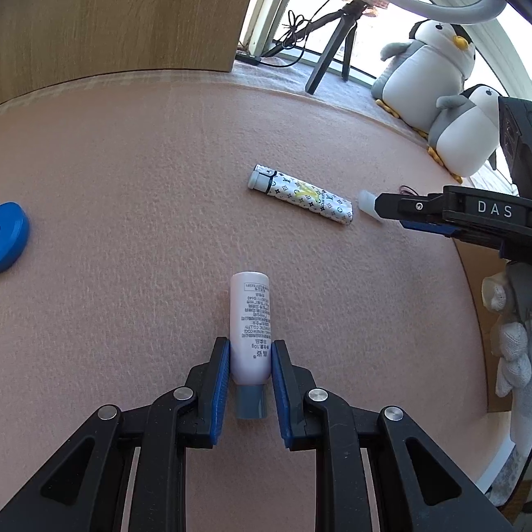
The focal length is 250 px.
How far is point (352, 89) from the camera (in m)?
0.349
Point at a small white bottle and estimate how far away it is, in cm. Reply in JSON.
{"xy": [249, 287], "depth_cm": 12.2}
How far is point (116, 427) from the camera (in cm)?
5.8
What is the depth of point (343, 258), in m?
0.172
